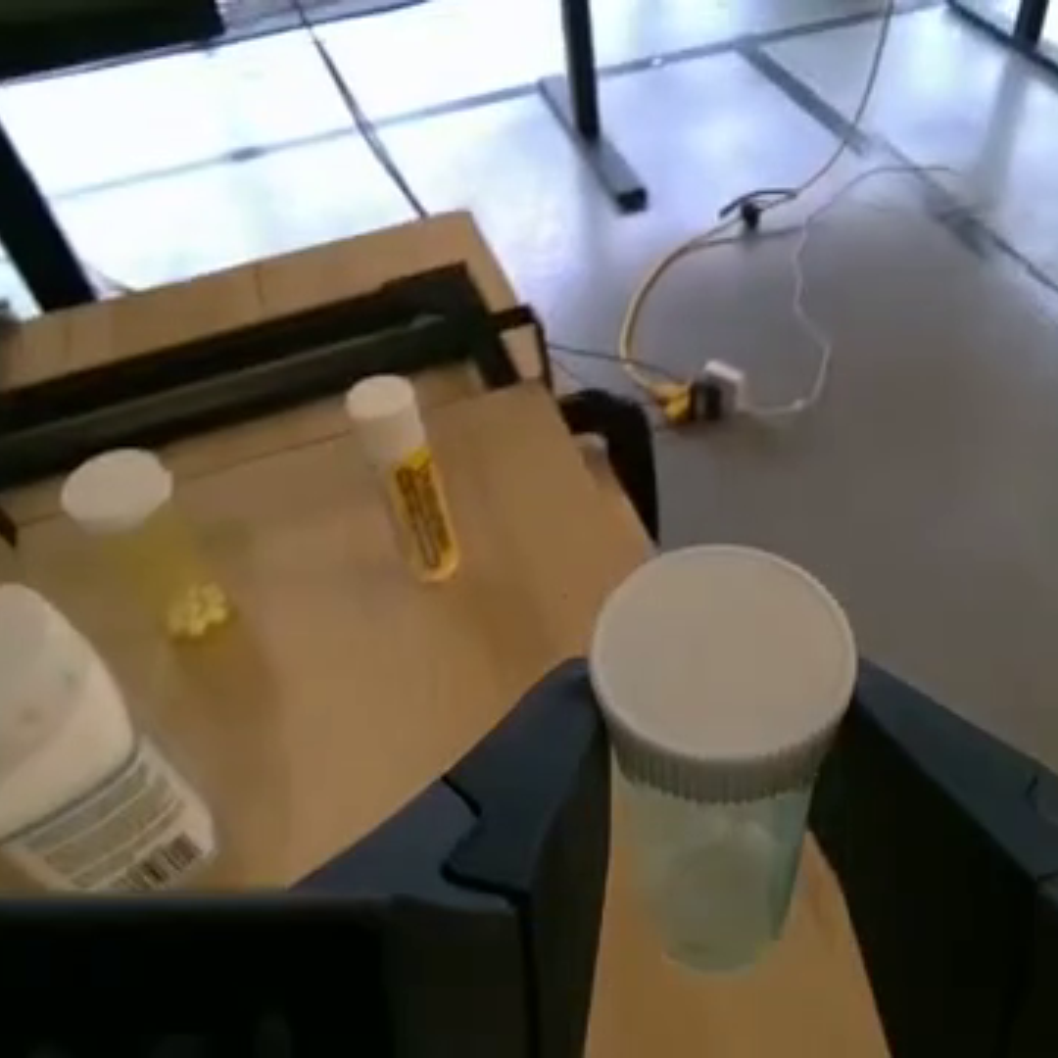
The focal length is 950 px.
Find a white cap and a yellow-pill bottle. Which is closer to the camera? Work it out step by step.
White cap: pixel (721, 650), depth ≈ 9.0 cm
Yellow-pill bottle: pixel (383, 401), depth ≈ 26.0 cm
Compare the depths: 9.0 < 26.0
Closer: white cap
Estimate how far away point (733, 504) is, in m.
1.680
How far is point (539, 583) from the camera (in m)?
0.308
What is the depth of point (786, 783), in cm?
9.0
